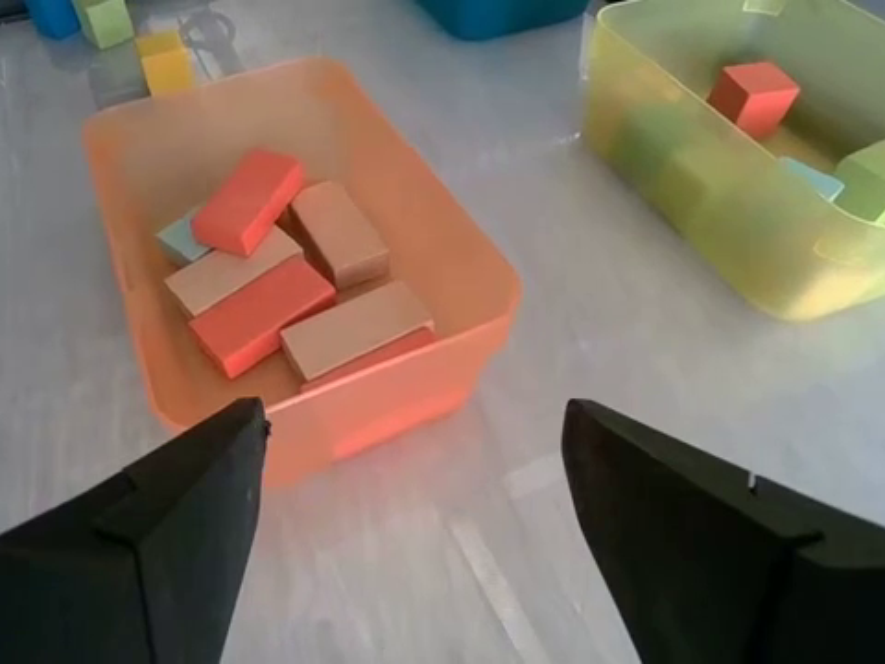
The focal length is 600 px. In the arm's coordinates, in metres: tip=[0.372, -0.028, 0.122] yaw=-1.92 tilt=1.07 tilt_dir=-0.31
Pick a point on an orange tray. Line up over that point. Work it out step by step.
Orange tray: pixel (299, 277)
Going straight down, the gripper lands at: (410, 621)
Error right in the picture ≈ -0.042 m
Error up in the picture ≈ 0.138 m
Picture right, in the arm's axes = (cos(yaw), sin(yaw)) = (cos(-1.92), sin(-1.92)) = (-0.342, -0.940)
Picture up, in the arm's axes = (-sin(yaw), cos(yaw)) = (0.940, -0.342)
Move = error right × picture right + error up × picture up = -0.042 × (-0.342, -0.940) + 0.138 × (0.940, -0.342) = (0.144, -0.008) m
New position = tip + move = (0.372, -0.028) + (0.144, -0.008) = (0.516, -0.036) m
Distance to move = √(0.144² + (-0.008)²) = 0.144 m
Lined up to begin with (within 0.02 m)? 0.144 ≥ 0.02, so no
